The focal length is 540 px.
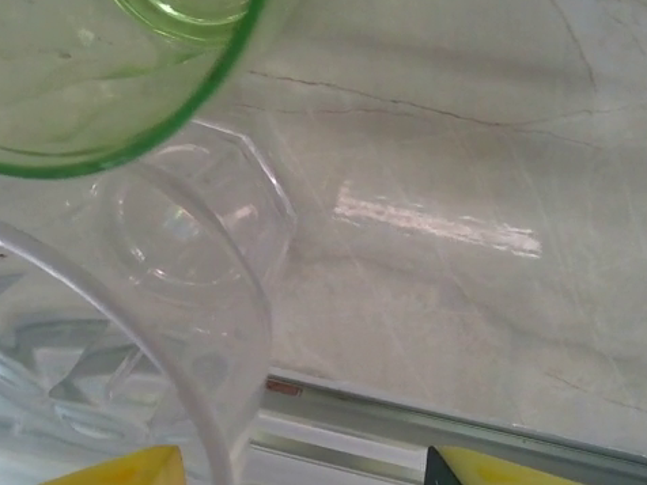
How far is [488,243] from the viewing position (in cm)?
14.7

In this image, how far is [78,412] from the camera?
189mm

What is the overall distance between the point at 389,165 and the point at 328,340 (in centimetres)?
6.0

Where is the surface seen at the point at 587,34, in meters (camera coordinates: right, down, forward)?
(0.058, -0.046, 0.122)

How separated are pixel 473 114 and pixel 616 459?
123 mm

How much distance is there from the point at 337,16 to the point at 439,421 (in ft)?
0.419

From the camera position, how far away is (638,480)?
0.572 ft

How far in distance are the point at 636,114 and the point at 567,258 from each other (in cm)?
3.9

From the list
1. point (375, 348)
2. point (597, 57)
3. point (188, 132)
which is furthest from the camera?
point (375, 348)

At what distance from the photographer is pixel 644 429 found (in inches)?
6.49

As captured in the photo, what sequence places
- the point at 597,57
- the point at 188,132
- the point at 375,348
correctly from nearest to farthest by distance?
the point at 597,57 < the point at 188,132 < the point at 375,348

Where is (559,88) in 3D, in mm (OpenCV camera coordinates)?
(54, -35, 128)

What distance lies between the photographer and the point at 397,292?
0.518ft

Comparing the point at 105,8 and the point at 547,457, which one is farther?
the point at 547,457

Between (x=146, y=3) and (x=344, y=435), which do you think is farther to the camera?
(x=344, y=435)

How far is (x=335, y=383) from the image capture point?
17.7cm

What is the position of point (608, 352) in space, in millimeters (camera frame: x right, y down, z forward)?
(82, 32, 155)

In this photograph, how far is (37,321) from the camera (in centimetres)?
17.7

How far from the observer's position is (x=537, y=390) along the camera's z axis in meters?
0.165

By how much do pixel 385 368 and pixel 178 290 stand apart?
70mm

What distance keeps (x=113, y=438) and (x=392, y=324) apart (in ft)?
0.371

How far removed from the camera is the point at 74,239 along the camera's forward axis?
0.161 m

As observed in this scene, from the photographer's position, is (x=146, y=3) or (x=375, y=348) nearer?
(x=146, y=3)
